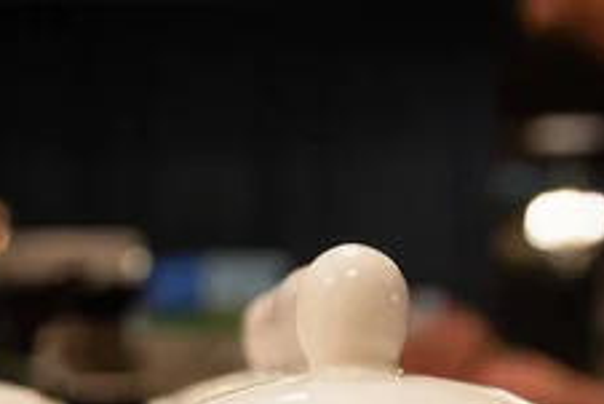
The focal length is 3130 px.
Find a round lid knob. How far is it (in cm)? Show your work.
Location: (354, 311)
Edge pixels: (354, 247), (354, 370)
Apparent size = 370 − 247 = 123 px
Actual size ≈ 2.5 cm
Distance = focal length × actual size ÷ apparent size = 3130 × 2.5 ÷ 123 = 63.6 cm
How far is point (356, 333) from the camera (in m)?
0.647
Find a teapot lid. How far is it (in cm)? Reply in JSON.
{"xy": [354, 365], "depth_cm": 64.9}
